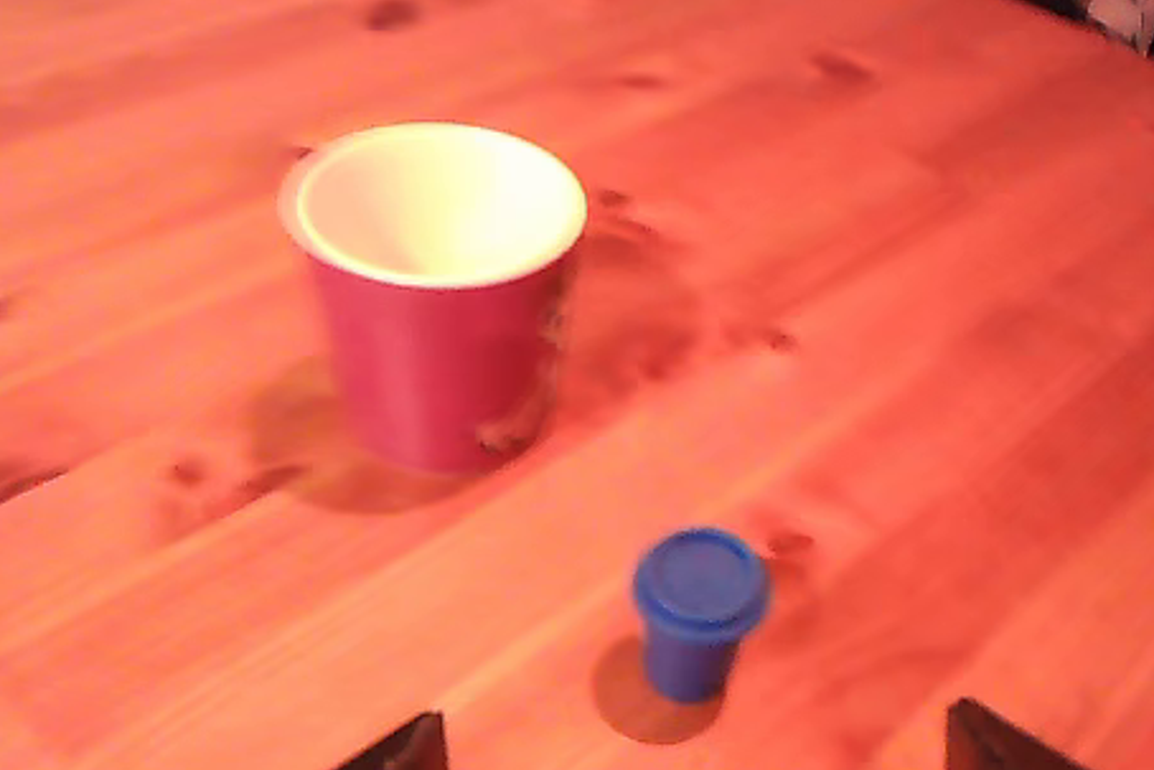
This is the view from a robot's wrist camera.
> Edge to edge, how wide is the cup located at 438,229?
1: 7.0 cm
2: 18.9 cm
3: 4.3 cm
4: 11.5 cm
1
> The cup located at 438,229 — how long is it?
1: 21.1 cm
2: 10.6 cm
2
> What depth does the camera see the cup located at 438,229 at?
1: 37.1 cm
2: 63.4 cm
1
